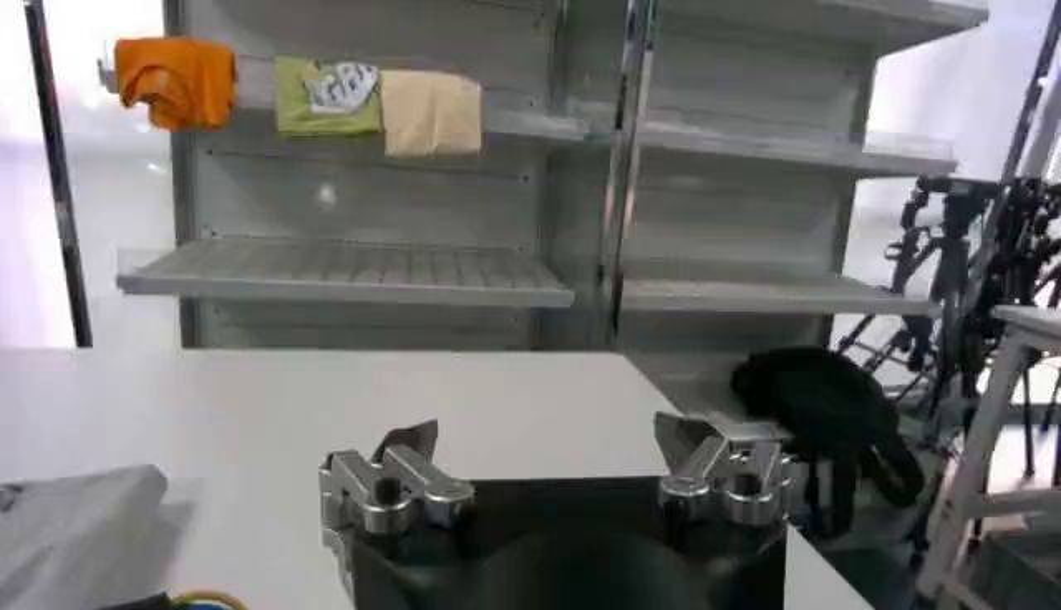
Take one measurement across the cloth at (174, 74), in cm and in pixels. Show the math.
True size ≈ 15.4 cm
Edge pixels: (174, 38), (174, 130)
Size in pixels = 130 - 38 = 92 px
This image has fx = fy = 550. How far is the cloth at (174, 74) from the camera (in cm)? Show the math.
Distance from the camera = focal length · true size / size in pixels = 550 · 15.4 / 92 = 92.1 cm
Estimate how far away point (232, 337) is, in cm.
145.3
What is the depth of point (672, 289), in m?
1.35
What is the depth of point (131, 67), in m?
0.94
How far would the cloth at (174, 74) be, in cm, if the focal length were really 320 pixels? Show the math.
Distance from the camera = focal length · true size / size in pixels = 320 · 15.4 / 92 = 53.6 cm
